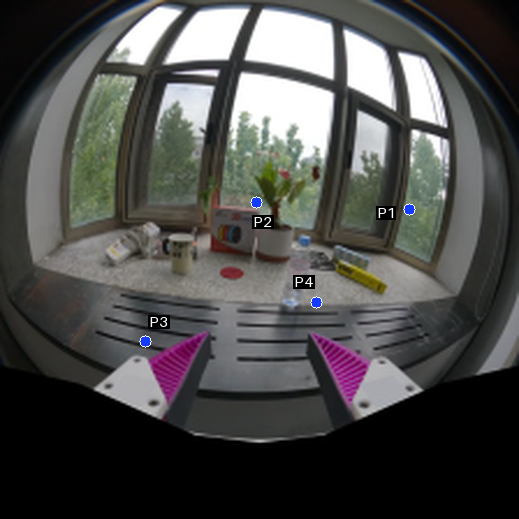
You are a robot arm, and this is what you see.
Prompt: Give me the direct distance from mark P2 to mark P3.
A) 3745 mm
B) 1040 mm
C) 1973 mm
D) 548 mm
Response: B) 1040 mm

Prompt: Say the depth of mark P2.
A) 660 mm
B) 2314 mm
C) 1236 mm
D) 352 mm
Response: C) 1236 mm

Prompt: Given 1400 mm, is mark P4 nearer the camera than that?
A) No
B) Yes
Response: B) Yes

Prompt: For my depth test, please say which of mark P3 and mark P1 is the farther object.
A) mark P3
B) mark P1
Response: B) mark P1

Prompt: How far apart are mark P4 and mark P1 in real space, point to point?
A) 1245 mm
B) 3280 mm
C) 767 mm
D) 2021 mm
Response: A) 1245 mm

